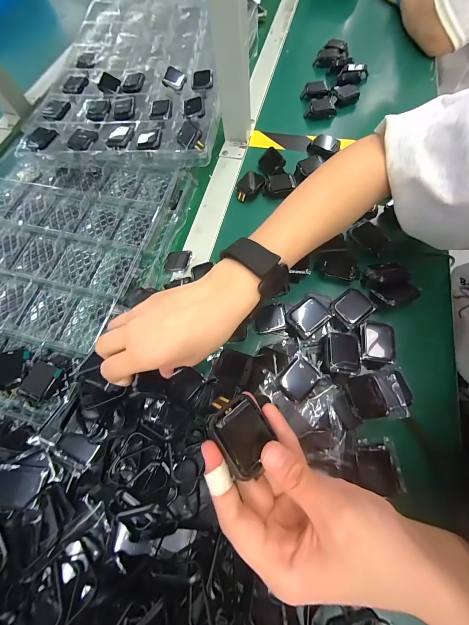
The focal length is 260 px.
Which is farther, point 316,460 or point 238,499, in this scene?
point 316,460

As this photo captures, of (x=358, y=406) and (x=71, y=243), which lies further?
(x=71, y=243)

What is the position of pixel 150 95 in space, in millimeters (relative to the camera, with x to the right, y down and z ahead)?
(-138, -364, 408)

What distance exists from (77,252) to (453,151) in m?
0.418

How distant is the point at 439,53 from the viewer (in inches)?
17.49

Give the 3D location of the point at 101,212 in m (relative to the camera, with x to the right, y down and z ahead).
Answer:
(-0.191, -0.148, 0.371)

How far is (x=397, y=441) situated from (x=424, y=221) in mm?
217

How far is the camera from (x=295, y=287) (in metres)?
0.320

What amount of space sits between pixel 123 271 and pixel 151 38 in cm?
53.4

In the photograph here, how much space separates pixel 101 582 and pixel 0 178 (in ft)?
1.690

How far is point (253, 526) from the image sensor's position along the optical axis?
15.6 centimetres

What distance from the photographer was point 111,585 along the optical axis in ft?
0.697

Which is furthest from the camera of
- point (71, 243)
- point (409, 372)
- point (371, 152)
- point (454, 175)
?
point (71, 243)

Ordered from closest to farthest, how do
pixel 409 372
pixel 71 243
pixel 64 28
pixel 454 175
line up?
1. pixel 454 175
2. pixel 409 372
3. pixel 71 243
4. pixel 64 28

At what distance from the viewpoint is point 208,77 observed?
1.330 ft

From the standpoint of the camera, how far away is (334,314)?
28.5cm

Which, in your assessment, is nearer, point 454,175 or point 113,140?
point 454,175

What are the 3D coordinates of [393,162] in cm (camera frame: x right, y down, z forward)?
(13.8, -13.2, 20.9)

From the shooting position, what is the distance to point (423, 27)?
1.472 ft

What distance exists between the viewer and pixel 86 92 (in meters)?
0.428

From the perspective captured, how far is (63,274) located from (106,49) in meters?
0.466

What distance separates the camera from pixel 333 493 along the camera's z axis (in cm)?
15.5

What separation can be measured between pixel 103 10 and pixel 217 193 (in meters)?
0.525
